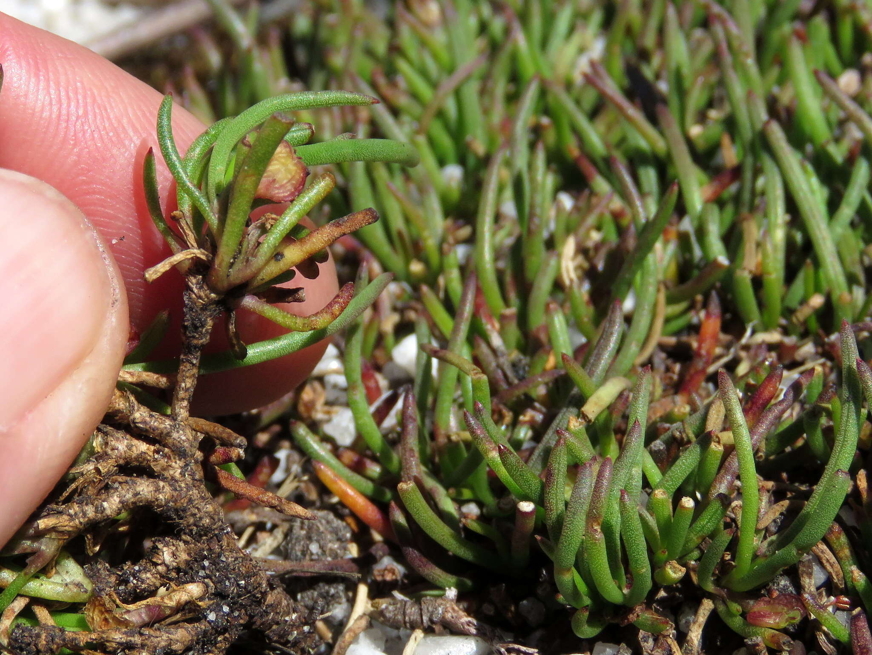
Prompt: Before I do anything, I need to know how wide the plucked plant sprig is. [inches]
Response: Approximately 0.6 in

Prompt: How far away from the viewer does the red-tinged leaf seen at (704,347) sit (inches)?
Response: Approximately 3.3 in

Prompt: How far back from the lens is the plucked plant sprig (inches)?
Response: Approximately 2.5 in

